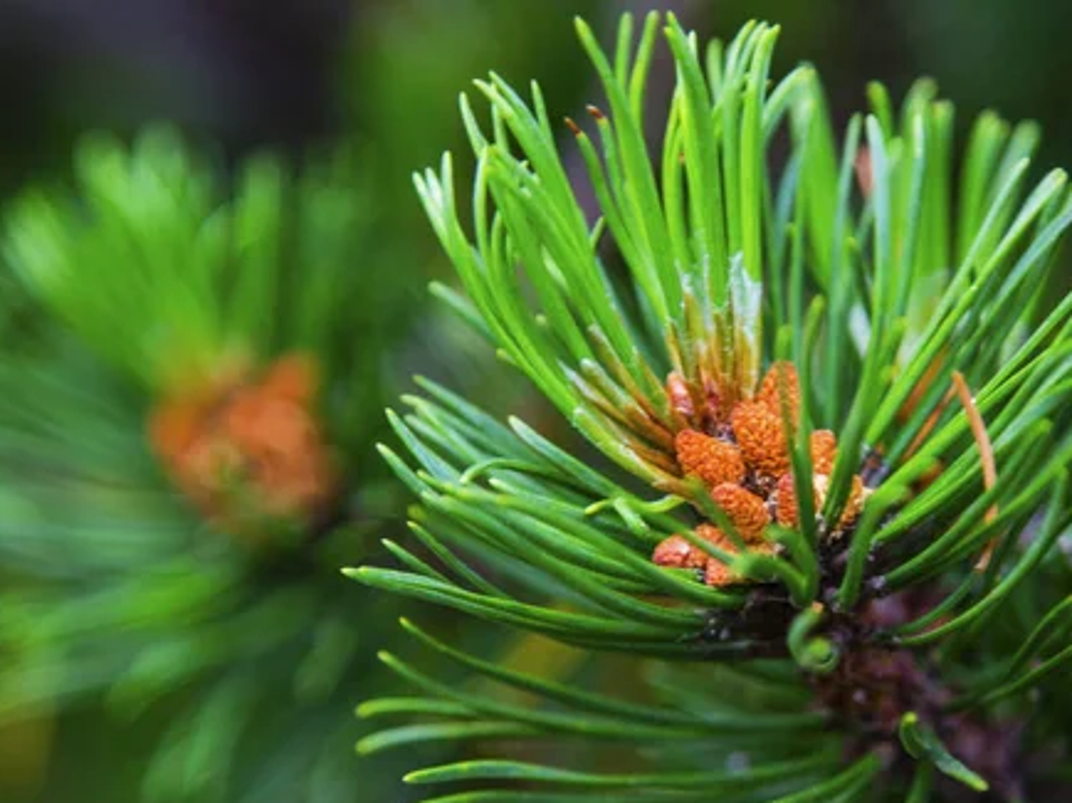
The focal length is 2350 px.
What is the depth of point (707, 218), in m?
0.23
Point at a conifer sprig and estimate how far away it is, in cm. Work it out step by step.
Position in the image: (161, 468)
Endpoints: (161, 132), (161, 799)
Apparent span = 799 - 132 = 667 px
True span ≈ 9.0 cm
Distance from the camera = focal length * true span / apparent span = 2350 * 9.0 / 667 = 31.7 cm
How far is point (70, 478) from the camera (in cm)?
33.7
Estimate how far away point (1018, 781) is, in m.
0.25
